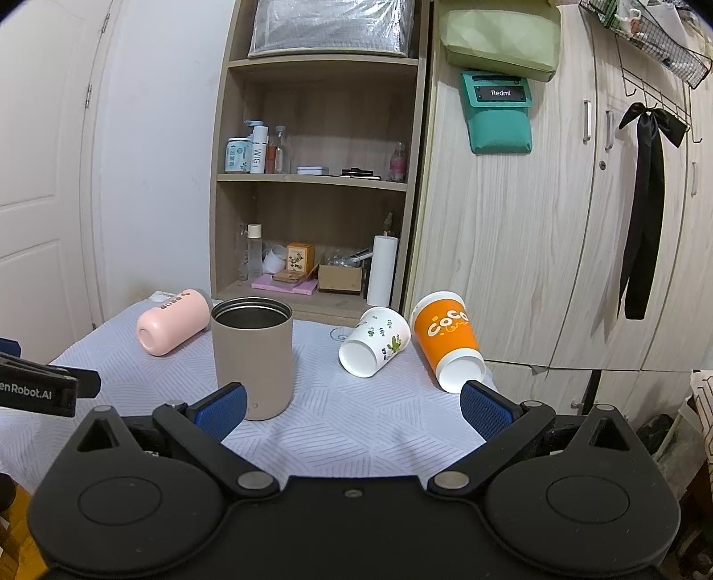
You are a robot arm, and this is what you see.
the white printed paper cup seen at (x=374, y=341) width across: 0.060 m
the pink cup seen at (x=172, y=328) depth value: 0.382 m
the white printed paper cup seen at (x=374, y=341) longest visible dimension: 0.102 m
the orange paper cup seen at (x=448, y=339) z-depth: 0.398 m
